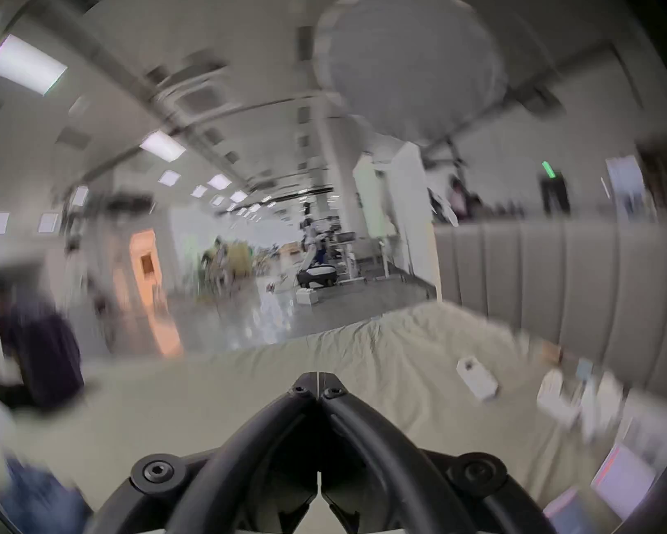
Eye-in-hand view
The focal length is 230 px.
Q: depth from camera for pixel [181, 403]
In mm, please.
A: Approximately 451 millimeters
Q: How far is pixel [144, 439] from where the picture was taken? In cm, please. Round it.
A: Approximately 28 centimeters
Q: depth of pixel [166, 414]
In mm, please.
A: Approximately 385 millimeters
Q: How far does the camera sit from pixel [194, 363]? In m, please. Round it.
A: Approximately 0.68 meters
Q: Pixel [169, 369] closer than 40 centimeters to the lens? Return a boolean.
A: False
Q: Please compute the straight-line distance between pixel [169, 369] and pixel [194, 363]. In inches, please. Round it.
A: Approximately 4 inches
